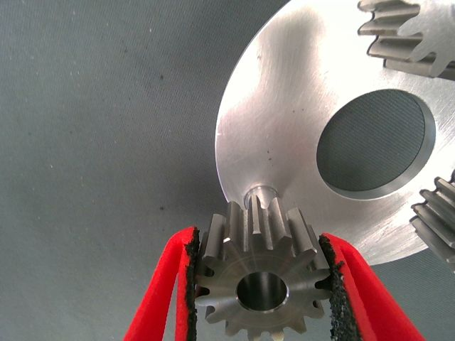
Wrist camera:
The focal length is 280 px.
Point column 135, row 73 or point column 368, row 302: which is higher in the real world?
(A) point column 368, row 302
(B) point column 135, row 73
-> A
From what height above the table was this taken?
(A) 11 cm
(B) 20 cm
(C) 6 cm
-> A
